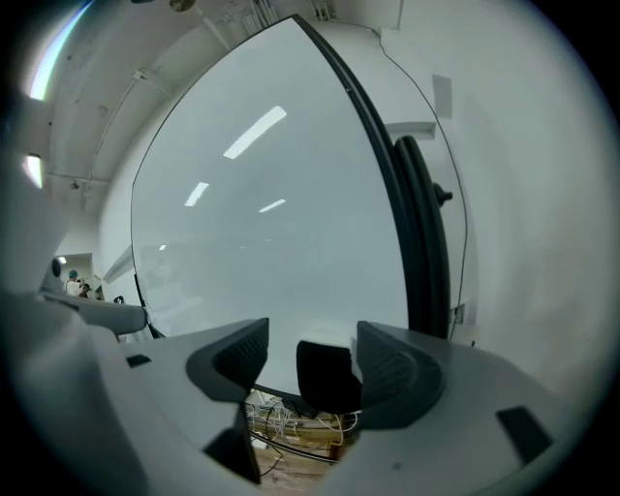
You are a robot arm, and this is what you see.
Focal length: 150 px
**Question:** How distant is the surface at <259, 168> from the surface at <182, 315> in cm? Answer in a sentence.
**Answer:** The surface at <182, 315> and the surface at <259, 168> sit about 37.8 cm from each other.

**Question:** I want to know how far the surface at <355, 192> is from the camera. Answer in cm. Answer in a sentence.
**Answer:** The surface at <355, 192> lies at roughly 12.4 cm from the camera.

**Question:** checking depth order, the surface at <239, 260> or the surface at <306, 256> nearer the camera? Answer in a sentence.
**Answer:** Of the two, the surface at <239, 260> and the surface at <306, 256>, the one nearest the camera is the surface at <306, 256>.

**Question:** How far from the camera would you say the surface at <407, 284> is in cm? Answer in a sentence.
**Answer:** Judging by eye, the surface at <407, 284> is 11.3 cm from the camera.

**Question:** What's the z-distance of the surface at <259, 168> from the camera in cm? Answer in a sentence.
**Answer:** Along the camera's viewing axis, the surface at <259, 168> is 15.8 cm out.

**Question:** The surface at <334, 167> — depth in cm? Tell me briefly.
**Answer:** The surface at <334, 167> is at a depth of 12.8 cm.

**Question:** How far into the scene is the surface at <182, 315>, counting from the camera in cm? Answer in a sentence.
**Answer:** The camera is separated from the surface at <182, 315> by 26.8 cm.

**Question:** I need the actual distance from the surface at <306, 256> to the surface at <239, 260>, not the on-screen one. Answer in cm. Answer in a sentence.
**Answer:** In the real scene, the surface at <306, 256> and the surface at <239, 260> are separated by 9.3 cm, point to point.

